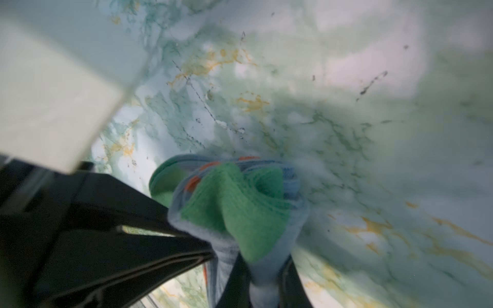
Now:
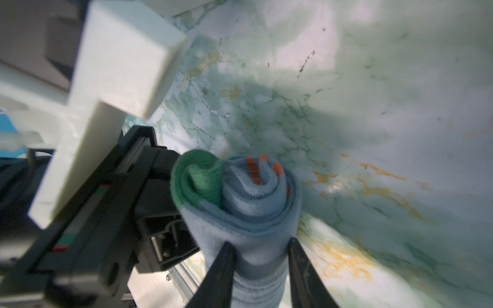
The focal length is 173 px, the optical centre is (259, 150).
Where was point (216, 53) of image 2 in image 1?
[234, 50]
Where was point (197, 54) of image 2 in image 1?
[204, 47]
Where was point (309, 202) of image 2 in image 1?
[351, 251]
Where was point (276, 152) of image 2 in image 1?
[310, 186]
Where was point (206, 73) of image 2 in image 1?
[215, 73]
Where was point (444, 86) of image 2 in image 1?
out of view
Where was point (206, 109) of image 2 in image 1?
[210, 119]
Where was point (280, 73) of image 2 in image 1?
[330, 91]
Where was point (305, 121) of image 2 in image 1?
[360, 155]
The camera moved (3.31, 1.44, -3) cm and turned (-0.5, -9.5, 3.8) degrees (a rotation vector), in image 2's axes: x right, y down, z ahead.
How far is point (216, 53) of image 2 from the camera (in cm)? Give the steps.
Same point in image 1: (234, 50)
Lens distortion: small, but non-square pixels can throw off triangulation
Estimated depth ~ 13.9 cm
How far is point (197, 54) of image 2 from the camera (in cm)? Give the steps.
Same point in image 1: (204, 47)
Lens distortion: small, but non-square pixels can throw off triangulation
Estimated depth ~ 15.4 cm
